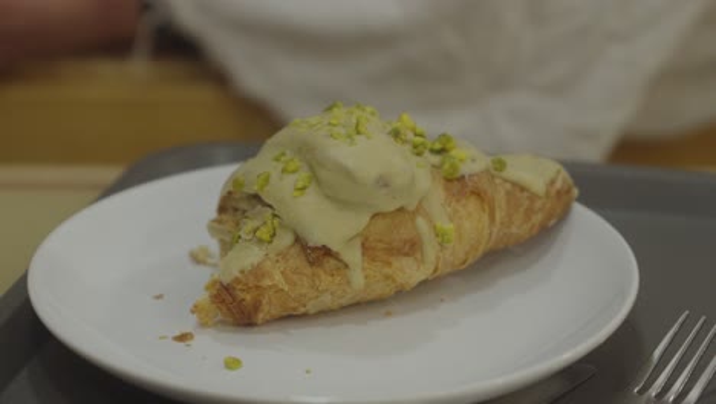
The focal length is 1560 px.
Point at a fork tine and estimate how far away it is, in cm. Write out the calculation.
Location: (675, 360)
Edge pixels: (652, 395), (704, 317)
Size in the image = sqrt((704 - 652)**2 + (395 - 317)**2) = 94 px
Actual size ~ 3.1 cm
Distance = focal length * actual size / size in the image = 1560 * 3.1 / 94 = 51.4 cm
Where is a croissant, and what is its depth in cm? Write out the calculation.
Location: (381, 231)
Edge pixels: (222, 250), (565, 173)
Size in the image = sqrt((565 - 222)**2 + (250 - 173)**2) = 352 px
Actual size ~ 12.6 cm
Distance = focal length * actual size / size in the image = 1560 * 12.6 / 352 = 55.8 cm
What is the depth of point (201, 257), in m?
0.60
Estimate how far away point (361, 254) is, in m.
0.56
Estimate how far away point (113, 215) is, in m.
0.62
